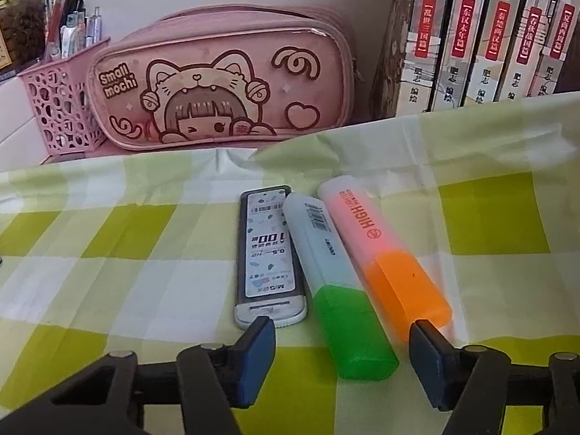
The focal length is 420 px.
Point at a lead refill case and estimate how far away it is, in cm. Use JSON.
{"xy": [268, 257], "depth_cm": 20.7}
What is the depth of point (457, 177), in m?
0.230
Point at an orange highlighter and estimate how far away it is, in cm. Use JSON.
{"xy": [388, 257], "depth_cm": 19.0}
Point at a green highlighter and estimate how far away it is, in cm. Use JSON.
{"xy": [338, 279], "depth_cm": 17.6}
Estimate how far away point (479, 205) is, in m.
0.229
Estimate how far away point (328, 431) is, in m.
0.138
